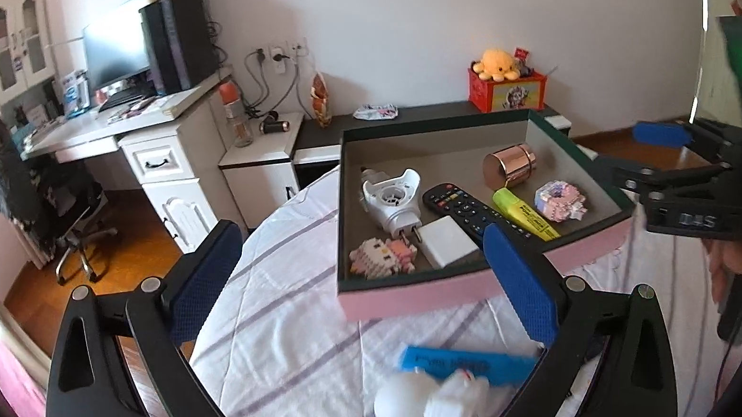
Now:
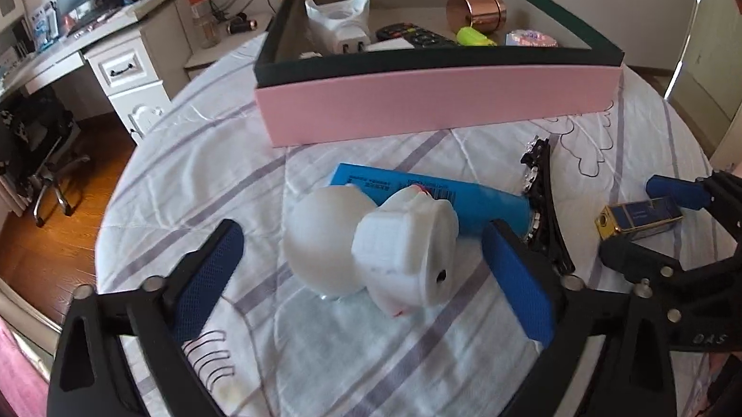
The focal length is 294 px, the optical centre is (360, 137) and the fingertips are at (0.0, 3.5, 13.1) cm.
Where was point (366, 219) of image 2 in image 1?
[433, 402]
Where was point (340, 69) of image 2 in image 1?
[401, 281]
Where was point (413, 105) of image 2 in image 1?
[459, 295]
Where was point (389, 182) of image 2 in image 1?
[444, 359]
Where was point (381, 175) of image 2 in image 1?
[437, 354]
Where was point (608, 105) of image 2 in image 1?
[620, 243]
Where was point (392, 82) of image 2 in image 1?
[445, 286]
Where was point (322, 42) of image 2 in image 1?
[379, 222]
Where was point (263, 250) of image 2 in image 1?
[353, 406]
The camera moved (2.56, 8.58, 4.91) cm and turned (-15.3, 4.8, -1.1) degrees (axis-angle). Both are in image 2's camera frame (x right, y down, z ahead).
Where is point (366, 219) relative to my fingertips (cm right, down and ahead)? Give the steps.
In image 1: (433, 402)
Lens distortion: too large to triangulate
Estimated depth: about 9.4 cm
Right of the camera = (x - centre x) * depth / focal length = (366 - 360) * 9.4 / 294 = 0.2 cm
Down from the camera = (y - centre y) * depth / focal length = (219 - 137) * 9.4 / 294 = 2.6 cm
Offset = (right, down, depth) - fingertips = (0.2, 2.6, 9.4) - (0.0, 3.5, 13.1) = (0.2, -0.9, -3.7) cm
Would the fingertips close on that exact spot? maybe
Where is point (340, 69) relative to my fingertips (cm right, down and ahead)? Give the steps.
In image 1: (401, 281)
Lens distortion: too large to triangulate
Estimated depth: about 15.6 cm
Right of the camera = (x - centre x) * depth / focal length = (340 - 360) * 15.6 / 294 = -1.1 cm
Down from the camera = (y - centre y) * depth / focal length = (69 - 137) * 15.6 / 294 = -3.6 cm
Offset = (right, down, depth) - fingertips = (-1.1, -3.6, 15.6) - (0.0, 3.5, 13.1) = (-1.1, -7.1, 2.5) cm
Would the fingertips close on that exact spot? no
